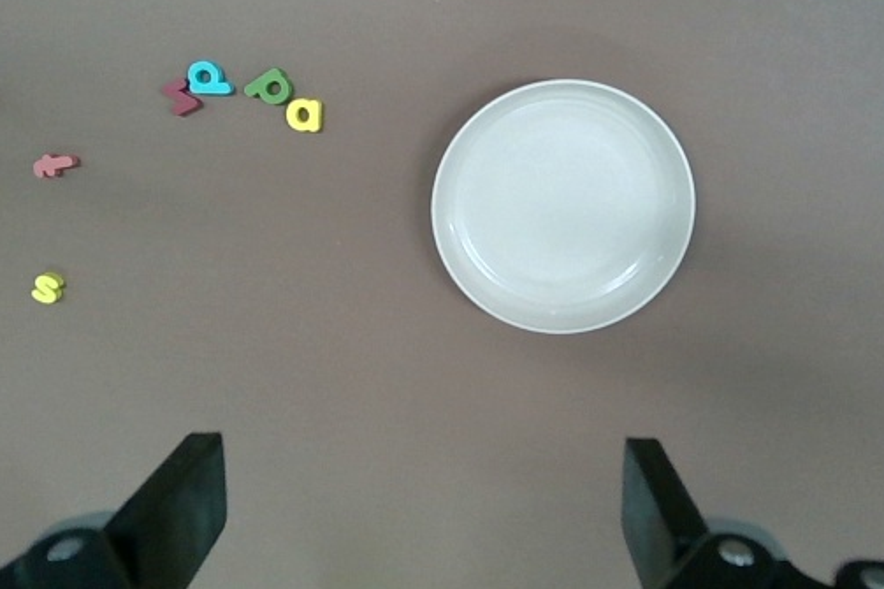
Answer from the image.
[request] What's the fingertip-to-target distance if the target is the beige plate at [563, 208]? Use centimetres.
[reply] 38.3
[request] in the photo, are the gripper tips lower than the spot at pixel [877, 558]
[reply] no
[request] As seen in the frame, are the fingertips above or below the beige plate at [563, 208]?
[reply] below
